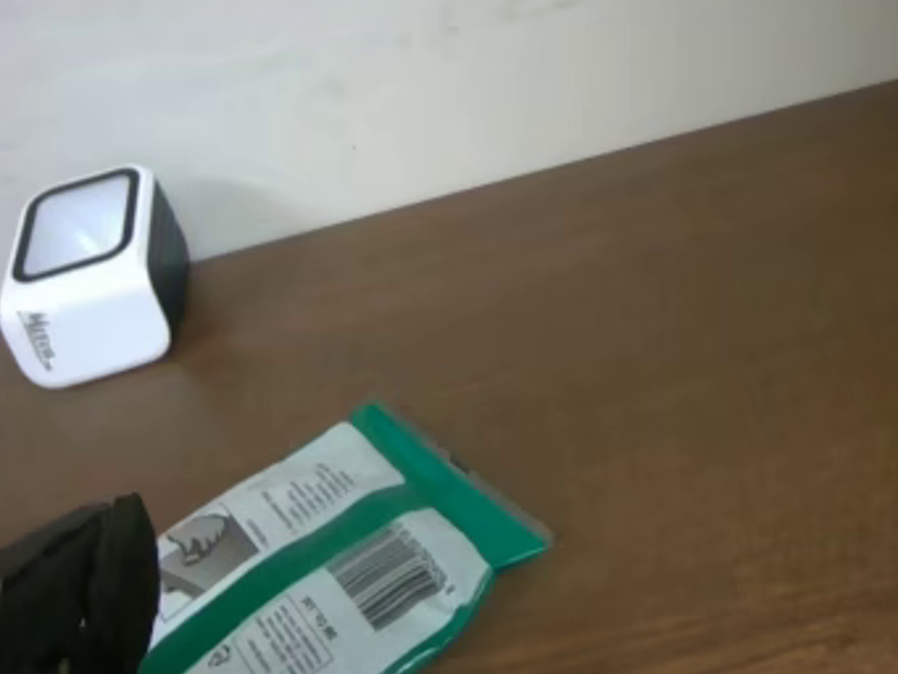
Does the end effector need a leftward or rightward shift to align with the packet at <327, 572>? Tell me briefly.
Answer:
To line up with the packet at <327, 572>, the gripper must shift left.
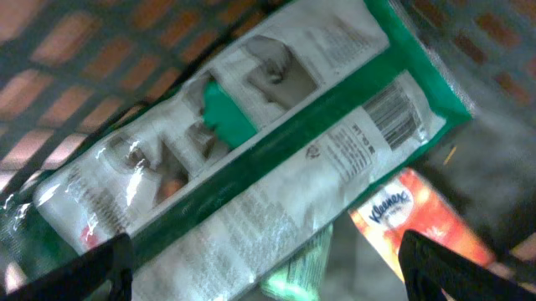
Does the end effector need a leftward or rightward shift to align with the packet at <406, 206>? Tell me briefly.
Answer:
To line up with the packet at <406, 206>, the gripper must shift right.
